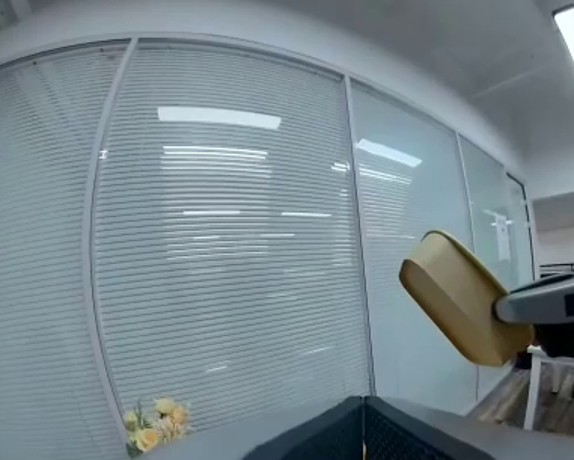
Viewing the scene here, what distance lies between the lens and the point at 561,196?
1.628 m

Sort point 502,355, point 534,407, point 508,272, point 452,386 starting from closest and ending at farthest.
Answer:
point 502,355, point 534,407, point 452,386, point 508,272

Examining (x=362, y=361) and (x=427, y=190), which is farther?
(x=427, y=190)

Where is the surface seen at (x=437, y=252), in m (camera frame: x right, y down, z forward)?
(0.132, 0.015, 0.172)

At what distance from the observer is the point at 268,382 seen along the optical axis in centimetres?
76.9

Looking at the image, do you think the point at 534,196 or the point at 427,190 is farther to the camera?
the point at 534,196

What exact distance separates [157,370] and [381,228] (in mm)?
1118

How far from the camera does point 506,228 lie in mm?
1614

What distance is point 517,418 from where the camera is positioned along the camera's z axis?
2.174 ft

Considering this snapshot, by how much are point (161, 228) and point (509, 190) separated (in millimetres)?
3052

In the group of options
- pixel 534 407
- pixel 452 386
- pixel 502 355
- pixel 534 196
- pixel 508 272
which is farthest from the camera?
pixel 534 196

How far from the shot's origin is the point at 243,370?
2.492ft

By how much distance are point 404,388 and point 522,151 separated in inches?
144.02

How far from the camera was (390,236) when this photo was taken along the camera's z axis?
1.091 m

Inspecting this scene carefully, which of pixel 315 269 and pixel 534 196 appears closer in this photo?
pixel 315 269

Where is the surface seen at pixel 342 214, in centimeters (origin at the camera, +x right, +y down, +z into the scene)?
(24.9, -7.4, 103.8)

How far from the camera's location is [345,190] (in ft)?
3.517

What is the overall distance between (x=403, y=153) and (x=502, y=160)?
174.3 centimetres

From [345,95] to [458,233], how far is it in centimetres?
114.2

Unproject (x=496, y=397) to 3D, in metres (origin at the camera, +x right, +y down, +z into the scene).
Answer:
(1.641, 1.324, 0.983)

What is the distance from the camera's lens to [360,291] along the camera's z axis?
0.975 meters

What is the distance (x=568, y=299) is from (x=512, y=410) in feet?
6.444

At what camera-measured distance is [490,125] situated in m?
1.892
